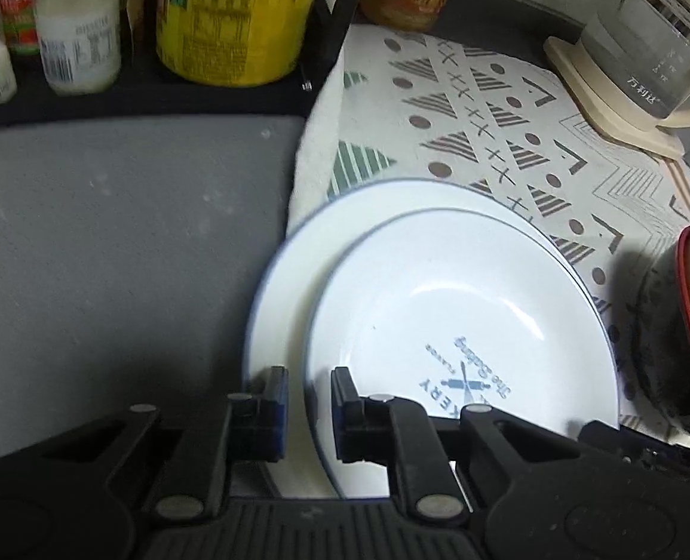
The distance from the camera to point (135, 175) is 23.9 cm.
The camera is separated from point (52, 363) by 18.1 cm.
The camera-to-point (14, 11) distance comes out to 18.9 cm.
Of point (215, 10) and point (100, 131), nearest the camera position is point (215, 10).
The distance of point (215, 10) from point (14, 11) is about 14.7 cm.
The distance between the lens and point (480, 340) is 22.0 cm.
